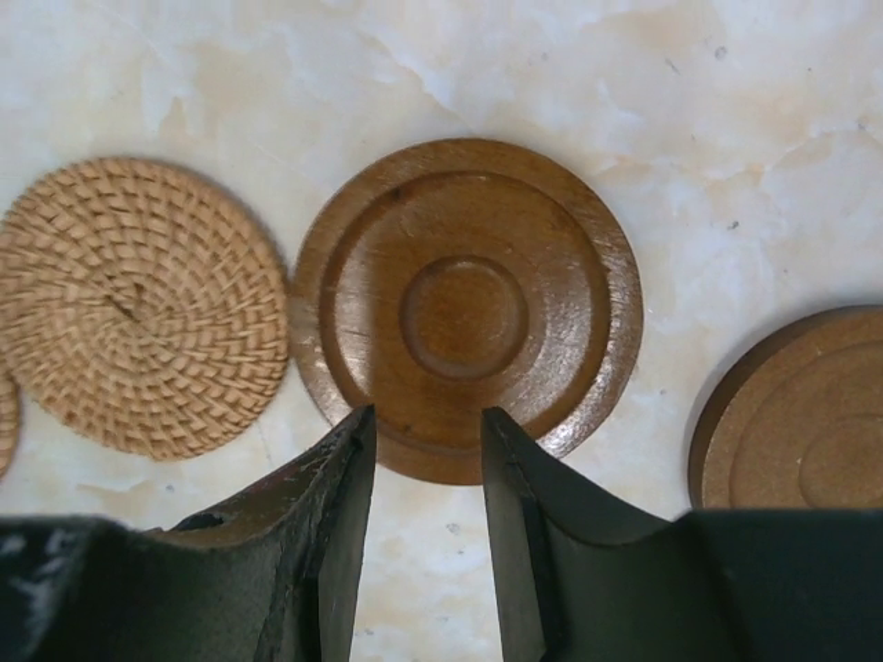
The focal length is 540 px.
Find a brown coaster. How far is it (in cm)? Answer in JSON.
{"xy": [467, 283], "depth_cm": 16.7}
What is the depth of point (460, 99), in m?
0.16
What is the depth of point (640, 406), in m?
0.18
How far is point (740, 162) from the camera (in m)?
0.17
